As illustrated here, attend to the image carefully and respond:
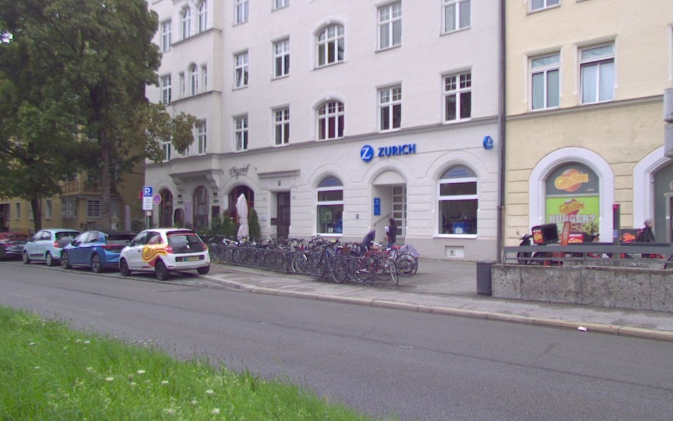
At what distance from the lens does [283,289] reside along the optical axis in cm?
1406

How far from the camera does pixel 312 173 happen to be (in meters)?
27.0

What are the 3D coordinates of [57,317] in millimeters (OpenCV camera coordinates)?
(-4812, 1791, 9692)

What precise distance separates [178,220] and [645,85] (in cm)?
2640

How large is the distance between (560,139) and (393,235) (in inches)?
267

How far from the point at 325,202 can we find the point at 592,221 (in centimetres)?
1245

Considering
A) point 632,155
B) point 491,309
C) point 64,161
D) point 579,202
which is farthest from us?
point 64,161

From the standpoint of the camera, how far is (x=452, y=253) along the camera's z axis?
21664mm

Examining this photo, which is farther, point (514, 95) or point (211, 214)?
point (211, 214)

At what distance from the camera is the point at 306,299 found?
41.9ft

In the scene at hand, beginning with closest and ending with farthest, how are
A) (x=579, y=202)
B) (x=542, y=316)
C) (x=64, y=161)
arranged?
1. (x=542, y=316)
2. (x=579, y=202)
3. (x=64, y=161)

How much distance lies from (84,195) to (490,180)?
35.3 metres

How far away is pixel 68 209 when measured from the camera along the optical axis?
4612cm

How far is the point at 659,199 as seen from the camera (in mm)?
17100

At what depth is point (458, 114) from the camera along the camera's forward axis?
21784 mm

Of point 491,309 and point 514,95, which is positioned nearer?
point 491,309

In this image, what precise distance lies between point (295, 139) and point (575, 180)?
1389 centimetres

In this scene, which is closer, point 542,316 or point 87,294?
point 542,316

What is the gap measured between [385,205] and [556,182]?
817cm

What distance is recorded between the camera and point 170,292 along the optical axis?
1472 centimetres

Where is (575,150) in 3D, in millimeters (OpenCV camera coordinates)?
(8018, -1967, 18457)

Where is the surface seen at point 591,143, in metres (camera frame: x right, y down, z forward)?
(8.42, -2.14, 18.15)

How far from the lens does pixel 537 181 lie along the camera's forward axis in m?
19.4
